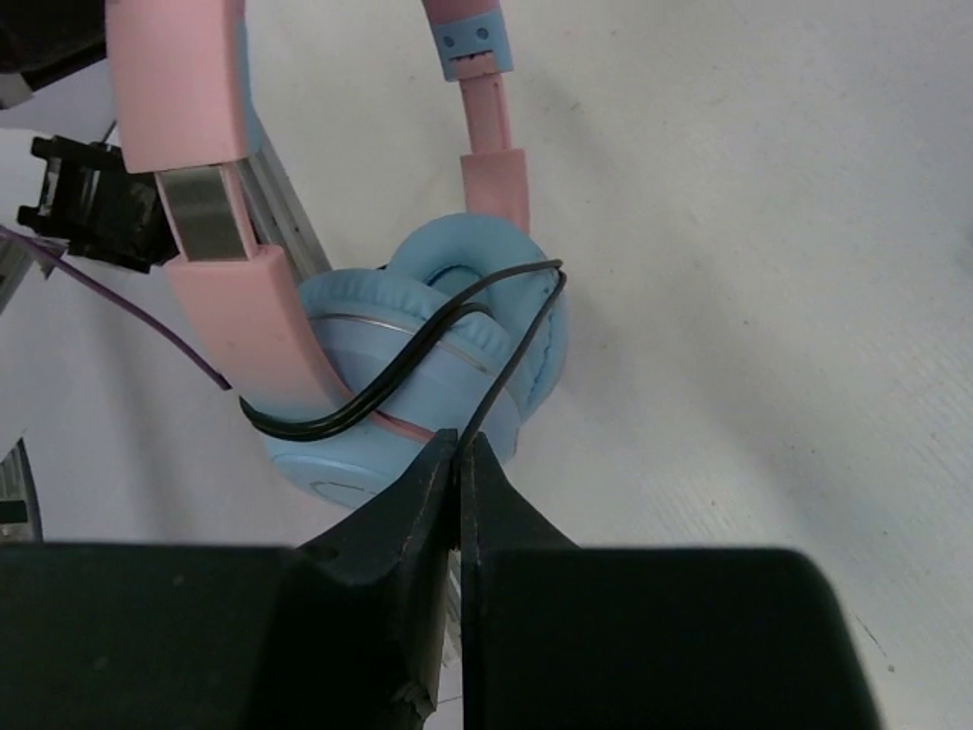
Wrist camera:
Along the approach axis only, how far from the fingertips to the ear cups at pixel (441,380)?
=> 16 millimeters
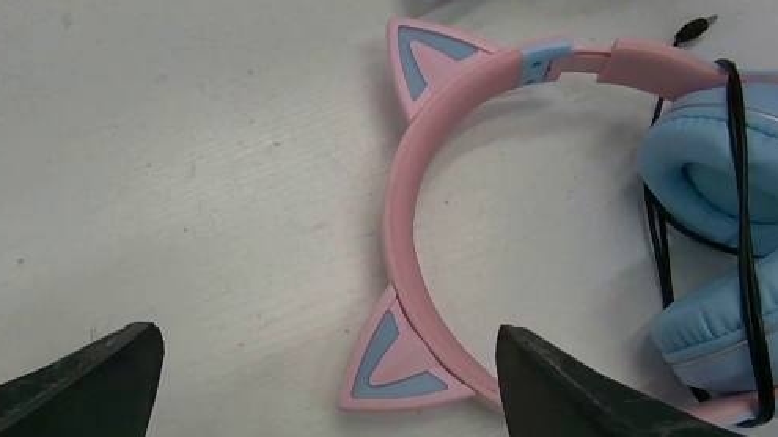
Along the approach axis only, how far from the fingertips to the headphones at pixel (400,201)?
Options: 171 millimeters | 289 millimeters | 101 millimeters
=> 101 millimeters
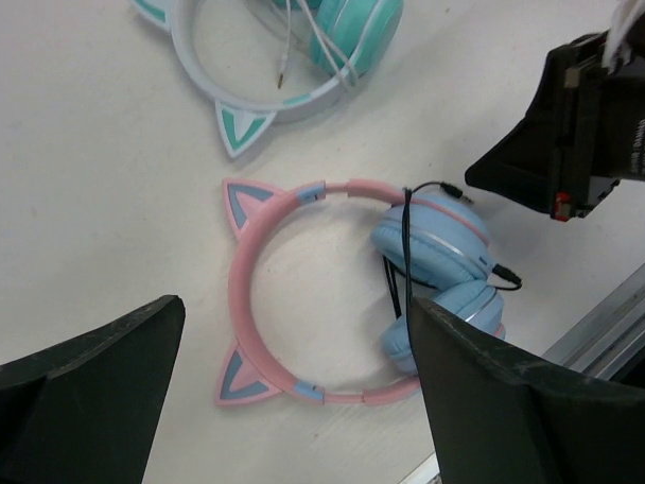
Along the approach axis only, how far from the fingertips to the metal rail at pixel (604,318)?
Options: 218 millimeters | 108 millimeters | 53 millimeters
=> 108 millimeters
